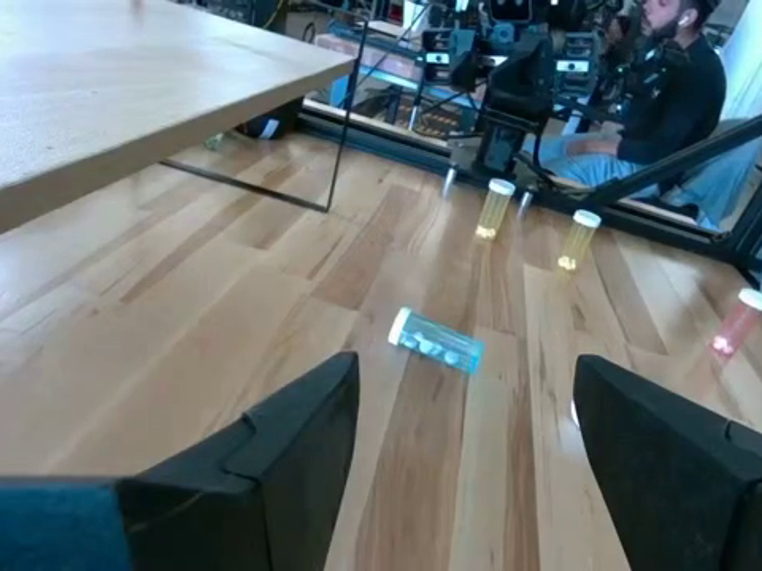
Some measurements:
[request] Where's the small round bottle cap seen at <753, 298> relative to the claw, left or right?
[reply] right
[request] The small round bottle cap seen at <753, 298> — depth, in millimeters?
[reply] 456 mm
